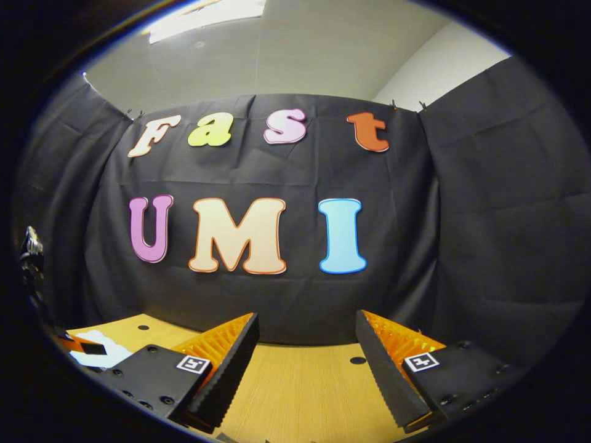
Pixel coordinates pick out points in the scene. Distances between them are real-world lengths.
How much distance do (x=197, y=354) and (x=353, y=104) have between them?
3.808ft

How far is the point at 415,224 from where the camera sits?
0.685 metres

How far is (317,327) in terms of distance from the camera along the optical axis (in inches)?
23.67

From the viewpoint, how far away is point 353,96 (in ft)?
6.339

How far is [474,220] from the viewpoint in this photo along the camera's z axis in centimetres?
51.1

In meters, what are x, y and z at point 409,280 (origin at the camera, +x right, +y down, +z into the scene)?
(0.439, 0.259, 0.638)

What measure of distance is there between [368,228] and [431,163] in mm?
542

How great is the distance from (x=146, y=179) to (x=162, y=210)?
0.778 feet

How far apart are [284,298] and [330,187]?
48.3 cm

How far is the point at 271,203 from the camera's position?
0.693m

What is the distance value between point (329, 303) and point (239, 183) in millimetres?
588

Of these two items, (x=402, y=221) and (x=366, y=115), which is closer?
(x=402, y=221)

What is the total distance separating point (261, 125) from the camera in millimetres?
791

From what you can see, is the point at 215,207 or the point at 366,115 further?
the point at 366,115

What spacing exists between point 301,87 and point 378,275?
7.711 ft

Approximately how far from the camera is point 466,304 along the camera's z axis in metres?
0.456

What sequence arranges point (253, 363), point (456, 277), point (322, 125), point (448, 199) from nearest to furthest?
point (253, 363) < point (456, 277) < point (448, 199) < point (322, 125)

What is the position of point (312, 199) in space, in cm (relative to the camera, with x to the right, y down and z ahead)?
(6.1, -9.3, 70.5)

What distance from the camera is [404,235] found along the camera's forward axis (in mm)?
664

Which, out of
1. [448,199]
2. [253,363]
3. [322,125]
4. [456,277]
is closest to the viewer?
[253,363]

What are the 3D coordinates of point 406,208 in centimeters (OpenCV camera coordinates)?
(43.7, -6.3, 68.7)

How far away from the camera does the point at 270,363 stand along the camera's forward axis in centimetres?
47.6
